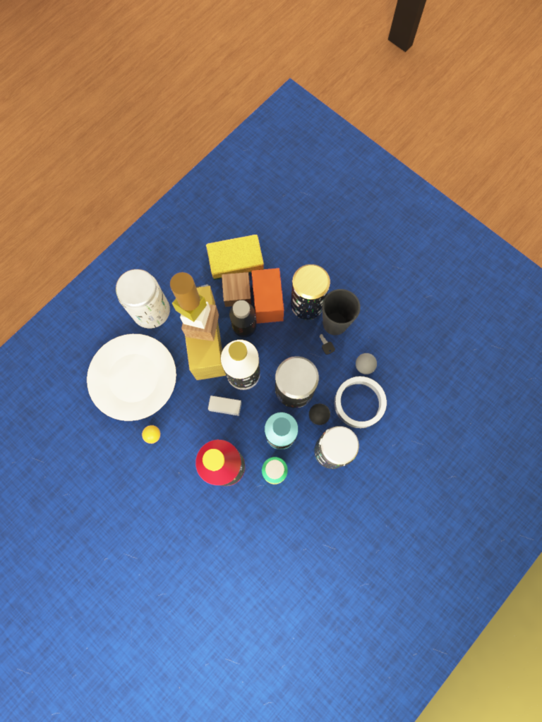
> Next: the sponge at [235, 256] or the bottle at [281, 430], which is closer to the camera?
The bottle.
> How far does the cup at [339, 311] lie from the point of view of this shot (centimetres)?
102.2 cm.
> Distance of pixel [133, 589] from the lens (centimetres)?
91.5 cm.
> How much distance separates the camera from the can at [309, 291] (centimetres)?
91.8 cm.
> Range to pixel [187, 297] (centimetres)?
76.2 cm.
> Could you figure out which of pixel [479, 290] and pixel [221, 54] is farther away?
Pixel [221, 54].
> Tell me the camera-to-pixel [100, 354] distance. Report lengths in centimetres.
100.3 cm.
